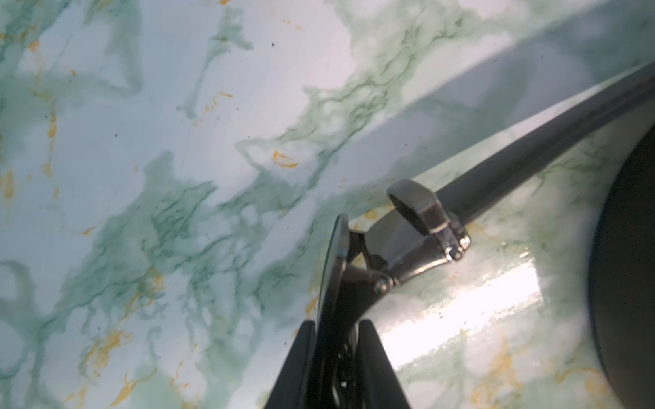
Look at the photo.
**Is the spot at (200, 385) or is the spot at (342, 335) the farther one from the camera?**
spot at (200, 385)

**How much extra depth does the spot at (8, 309) have over the spot at (196, 143), in m? Just the number.**
0.021

**Compute the depth of the spot at (85, 342) in camera coordinates. I need it in m. Just the number.**
0.144

**The spot at (414, 405) — depth, in m? Just the number.**
0.129

